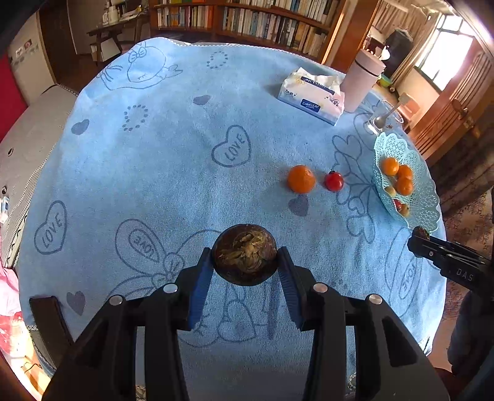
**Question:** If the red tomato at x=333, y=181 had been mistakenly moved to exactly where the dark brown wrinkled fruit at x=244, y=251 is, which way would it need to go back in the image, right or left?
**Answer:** right

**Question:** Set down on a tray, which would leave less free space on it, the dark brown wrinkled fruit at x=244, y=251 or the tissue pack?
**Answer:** the tissue pack

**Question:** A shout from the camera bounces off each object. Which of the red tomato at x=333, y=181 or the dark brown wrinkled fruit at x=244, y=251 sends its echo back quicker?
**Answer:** the dark brown wrinkled fruit

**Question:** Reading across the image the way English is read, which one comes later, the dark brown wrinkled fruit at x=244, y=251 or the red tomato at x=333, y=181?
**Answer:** the red tomato

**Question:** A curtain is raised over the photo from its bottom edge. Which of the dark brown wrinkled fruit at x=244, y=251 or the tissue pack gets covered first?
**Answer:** the dark brown wrinkled fruit

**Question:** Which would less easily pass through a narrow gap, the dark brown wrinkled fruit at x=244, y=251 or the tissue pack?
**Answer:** the tissue pack

